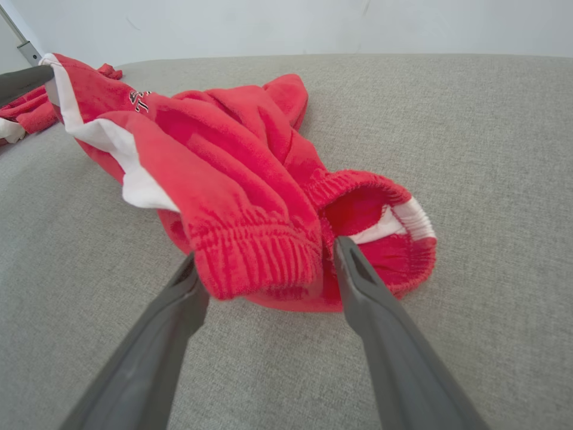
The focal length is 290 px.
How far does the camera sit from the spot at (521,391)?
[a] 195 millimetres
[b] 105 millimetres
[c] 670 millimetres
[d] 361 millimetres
b
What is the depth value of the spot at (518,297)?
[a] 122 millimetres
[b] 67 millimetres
a
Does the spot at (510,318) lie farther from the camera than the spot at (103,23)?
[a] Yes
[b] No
b
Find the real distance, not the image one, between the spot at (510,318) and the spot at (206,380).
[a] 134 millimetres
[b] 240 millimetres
a
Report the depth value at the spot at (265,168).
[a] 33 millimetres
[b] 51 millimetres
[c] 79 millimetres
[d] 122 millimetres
d
